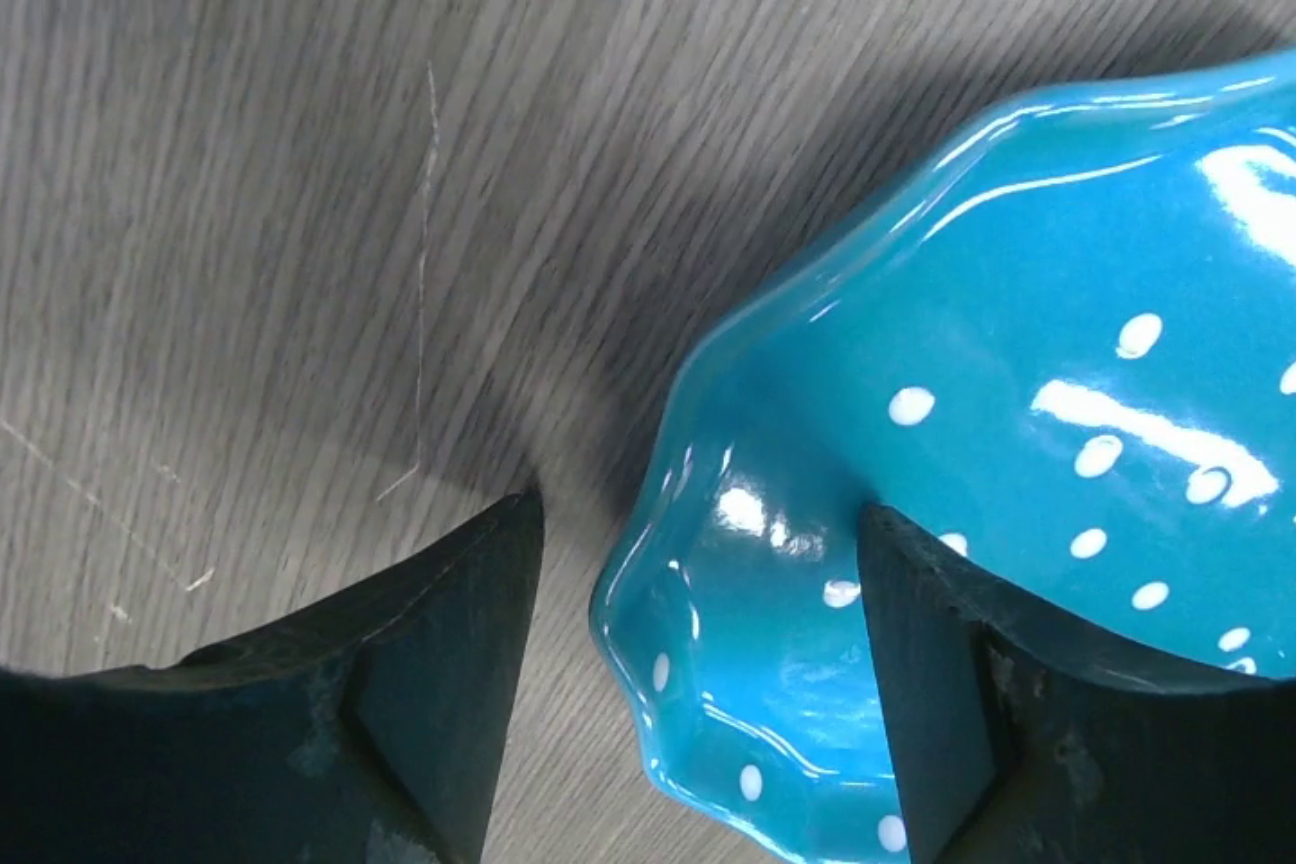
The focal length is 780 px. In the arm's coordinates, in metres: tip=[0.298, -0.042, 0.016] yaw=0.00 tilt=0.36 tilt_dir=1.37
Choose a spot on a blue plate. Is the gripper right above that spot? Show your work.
Blue plate: at (1167, 324)
Going straight down, the gripper lands at: (693, 522)
Gap right in the picture: about 0.083 m
Gap up in the picture: about 0.039 m
Picture right, in the arm's axes = (cos(yaw), sin(yaw)) = (cos(0.00), sin(0.00)) = (1.000, 0.000)
Picture up, in the arm's axes = (-sin(yaw), cos(yaw)) = (0.000, 1.000)
Move = gap right * picture right + gap up * picture up = 0.083 * (1.000, 0.000) + 0.039 * (0.000, 1.000) = (0.083, 0.039) m
Goal = tip + move = (0.298, -0.042) + (0.083, 0.039) = (0.381, -0.003) m
Length of the move = sqrt(0.083^2 + 0.039^2) = 0.092 m
Lined up (within 0.02 m)? 0.092 >= 0.02, so no
